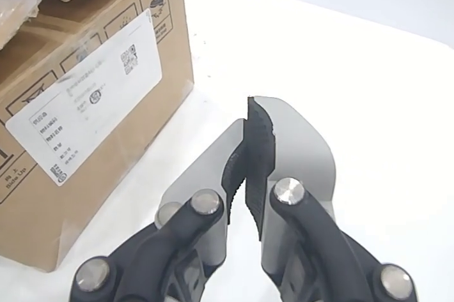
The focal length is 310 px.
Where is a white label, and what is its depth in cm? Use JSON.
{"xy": [65, 124], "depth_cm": 20.2}
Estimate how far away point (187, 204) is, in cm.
8.5
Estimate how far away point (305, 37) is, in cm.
44.2
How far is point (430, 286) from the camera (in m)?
0.260
